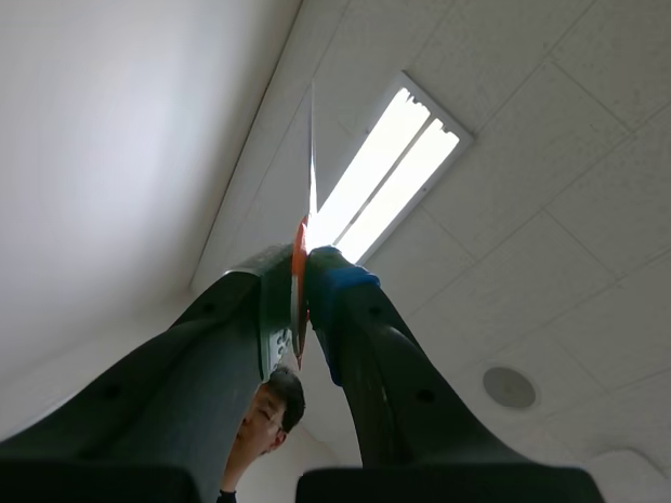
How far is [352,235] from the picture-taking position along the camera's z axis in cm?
165.7

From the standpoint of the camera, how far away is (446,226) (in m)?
1.423

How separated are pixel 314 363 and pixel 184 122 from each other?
1402mm

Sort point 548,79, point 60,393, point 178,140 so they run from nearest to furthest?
point 548,79
point 178,140
point 60,393

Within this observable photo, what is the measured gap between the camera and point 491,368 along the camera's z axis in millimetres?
1561

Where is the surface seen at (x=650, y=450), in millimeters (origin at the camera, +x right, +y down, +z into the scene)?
(1021, 645, 1336)

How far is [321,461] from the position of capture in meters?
2.635

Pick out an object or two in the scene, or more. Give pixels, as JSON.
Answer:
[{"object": "thin strip", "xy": [313, 154]}]

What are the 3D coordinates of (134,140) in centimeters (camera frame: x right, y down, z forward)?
(-64.7, -36.0, 136.8)

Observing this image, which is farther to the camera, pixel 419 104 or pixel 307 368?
pixel 307 368

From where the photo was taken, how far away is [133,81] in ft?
3.913

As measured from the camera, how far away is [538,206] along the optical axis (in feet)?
3.999

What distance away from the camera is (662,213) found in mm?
1049

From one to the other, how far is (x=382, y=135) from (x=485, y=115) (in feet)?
1.122

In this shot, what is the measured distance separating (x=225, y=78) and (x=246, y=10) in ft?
0.791

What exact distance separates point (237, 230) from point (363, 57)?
1.067 meters

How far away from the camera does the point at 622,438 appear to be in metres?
1.375

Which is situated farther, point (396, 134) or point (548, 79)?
point (396, 134)
